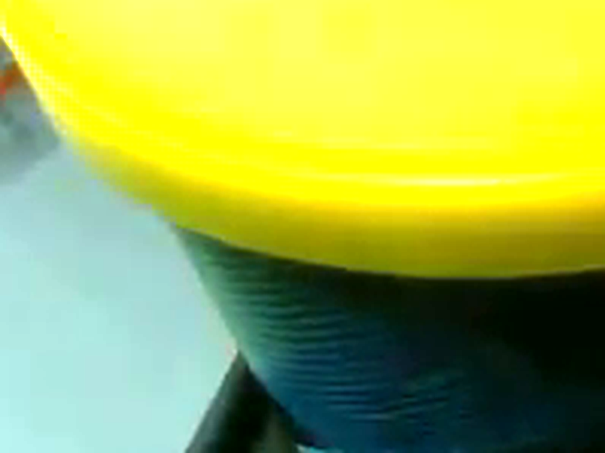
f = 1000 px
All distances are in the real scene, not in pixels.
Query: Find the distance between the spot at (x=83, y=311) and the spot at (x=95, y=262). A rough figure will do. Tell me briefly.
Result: Somewhere around 10 cm.
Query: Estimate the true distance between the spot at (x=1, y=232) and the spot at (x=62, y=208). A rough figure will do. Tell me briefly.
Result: Roughly 10 cm.
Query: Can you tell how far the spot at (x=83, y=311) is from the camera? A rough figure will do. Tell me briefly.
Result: It's 151 cm away.
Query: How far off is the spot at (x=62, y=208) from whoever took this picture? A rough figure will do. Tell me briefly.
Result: 171 cm from the camera.
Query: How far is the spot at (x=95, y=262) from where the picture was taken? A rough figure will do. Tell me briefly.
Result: The spot at (x=95, y=262) sits about 158 cm away.
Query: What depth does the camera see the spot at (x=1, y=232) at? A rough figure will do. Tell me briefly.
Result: The camera is 171 cm from the spot at (x=1, y=232).
